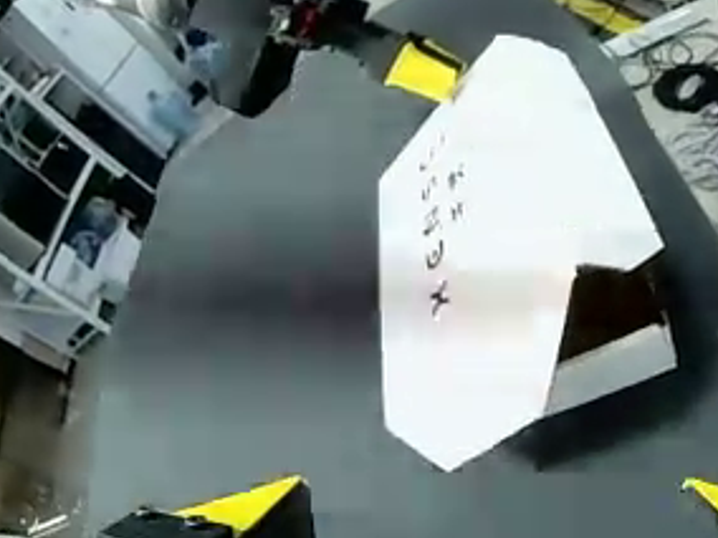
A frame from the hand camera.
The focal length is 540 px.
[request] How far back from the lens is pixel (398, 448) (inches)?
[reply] 11.6 inches.
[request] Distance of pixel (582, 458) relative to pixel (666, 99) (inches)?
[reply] 54.0 inches.
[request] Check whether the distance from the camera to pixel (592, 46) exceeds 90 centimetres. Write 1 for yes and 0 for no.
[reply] 0
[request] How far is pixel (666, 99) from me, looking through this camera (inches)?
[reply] 48.9 inches.
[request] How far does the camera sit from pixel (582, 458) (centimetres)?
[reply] 22.2 centimetres.
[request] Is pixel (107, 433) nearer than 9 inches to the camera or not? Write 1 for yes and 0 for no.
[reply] 0
